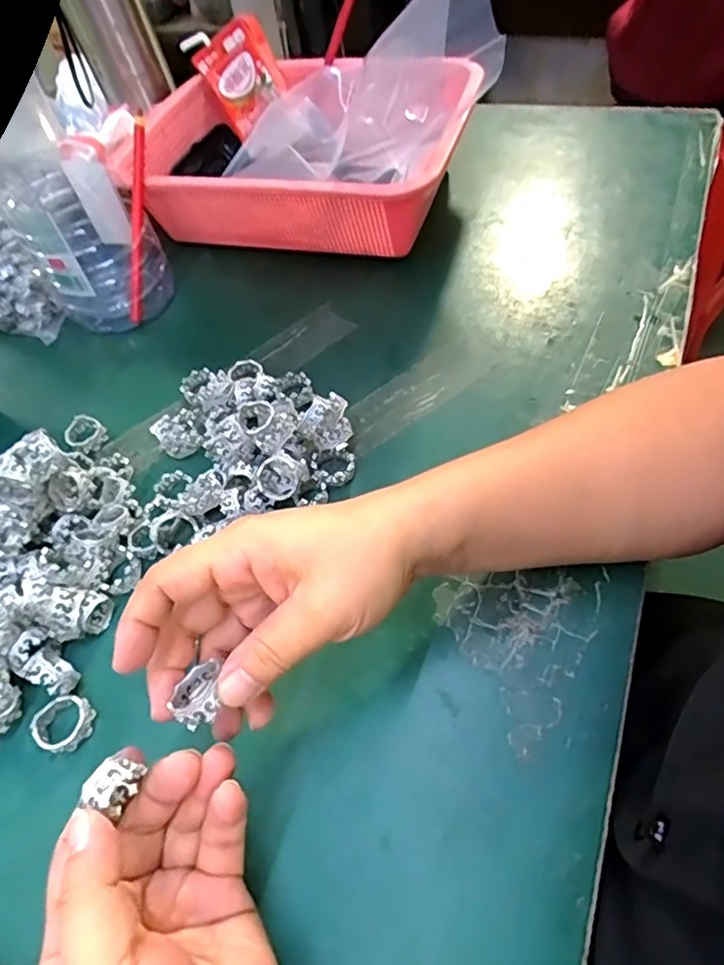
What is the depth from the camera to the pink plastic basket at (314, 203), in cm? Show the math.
Opposite edges: (145, 121), (468, 121)
Actual span across the line of sight ≈ 29.8 cm
Span in pixels = 468 - 145 = 323 px
Focal length ≈ 580 px
Distance from the camera = focal length × actual span / span in pixels = 580 × 29.8 / 323 = 53.5 cm
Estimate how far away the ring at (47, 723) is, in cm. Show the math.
Opposite edges: (29, 725), (93, 725)
Actual span across the line of sight ≈ 3.4 cm
Span in pixels = 93 - 29 = 64 px
Distance from the camera = focal length × actual span / span in pixels = 580 × 3.4 / 64 = 30.8 cm
